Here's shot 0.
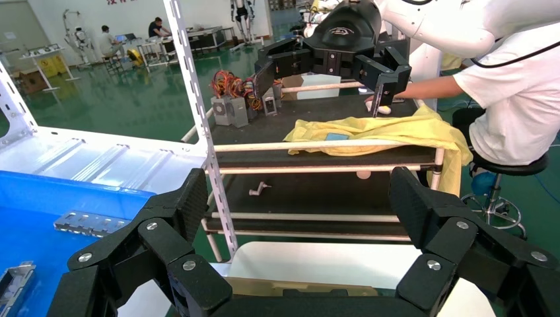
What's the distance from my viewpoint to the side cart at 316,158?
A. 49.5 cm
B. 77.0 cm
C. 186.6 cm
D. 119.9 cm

D. 119.9 cm

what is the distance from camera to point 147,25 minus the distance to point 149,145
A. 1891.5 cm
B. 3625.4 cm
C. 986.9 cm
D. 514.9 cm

D. 514.9 cm

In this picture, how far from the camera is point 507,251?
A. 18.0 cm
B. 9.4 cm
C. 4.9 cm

B. 9.4 cm

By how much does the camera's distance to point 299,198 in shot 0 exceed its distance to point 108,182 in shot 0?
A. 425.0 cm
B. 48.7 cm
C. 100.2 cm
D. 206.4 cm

C. 100.2 cm

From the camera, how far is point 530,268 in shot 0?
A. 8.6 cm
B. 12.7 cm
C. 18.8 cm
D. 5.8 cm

A. 8.6 cm

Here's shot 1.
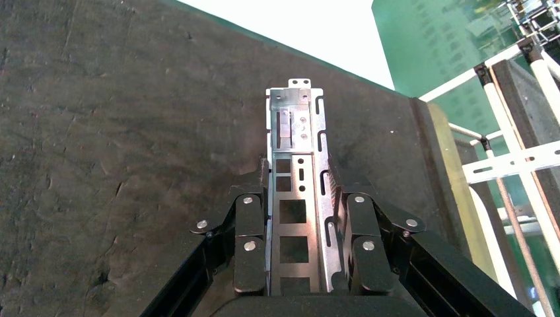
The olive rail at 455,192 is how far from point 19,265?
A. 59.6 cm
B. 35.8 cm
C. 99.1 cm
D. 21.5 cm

B. 35.8 cm

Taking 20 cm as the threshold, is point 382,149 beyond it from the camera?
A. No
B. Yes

B. Yes

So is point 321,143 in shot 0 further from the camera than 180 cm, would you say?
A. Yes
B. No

B. No

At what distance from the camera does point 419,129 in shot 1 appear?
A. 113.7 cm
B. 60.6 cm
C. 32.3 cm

C. 32.3 cm

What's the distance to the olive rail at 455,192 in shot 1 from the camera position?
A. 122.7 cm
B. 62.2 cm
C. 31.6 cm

C. 31.6 cm

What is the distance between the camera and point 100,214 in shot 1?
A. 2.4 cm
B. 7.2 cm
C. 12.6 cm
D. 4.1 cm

C. 12.6 cm

